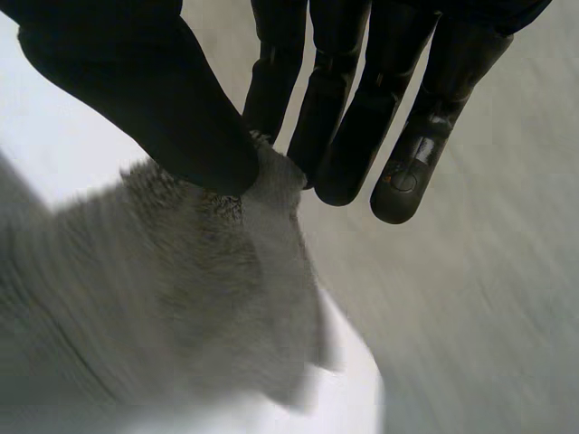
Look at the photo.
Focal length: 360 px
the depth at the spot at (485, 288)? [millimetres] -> Relative to the camera, the spot at (485, 288) sits at a depth of 553mm.
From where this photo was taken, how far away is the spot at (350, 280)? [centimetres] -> From the viewpoint of this photo, the spot at (350, 280) is 61.1cm away.
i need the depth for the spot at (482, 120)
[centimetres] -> Measured from the camera, the spot at (482, 120) is 51.6cm away.
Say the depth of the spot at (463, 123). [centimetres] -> The range from the camera to the spot at (463, 123) is 52.2cm.
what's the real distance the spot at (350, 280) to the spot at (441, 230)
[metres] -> From the spot at (350, 280) to the spot at (441, 230) it is 0.168m.
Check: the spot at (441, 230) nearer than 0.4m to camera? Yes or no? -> No.
